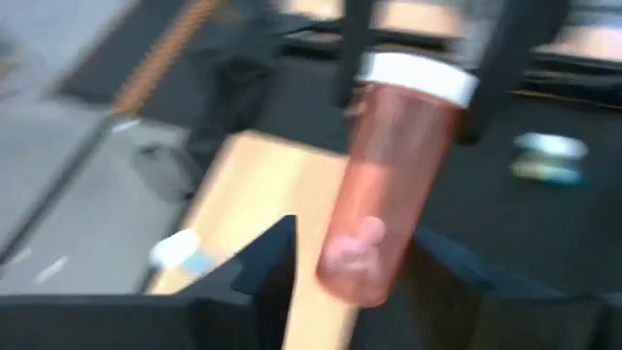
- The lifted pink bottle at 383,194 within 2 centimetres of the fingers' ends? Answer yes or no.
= no
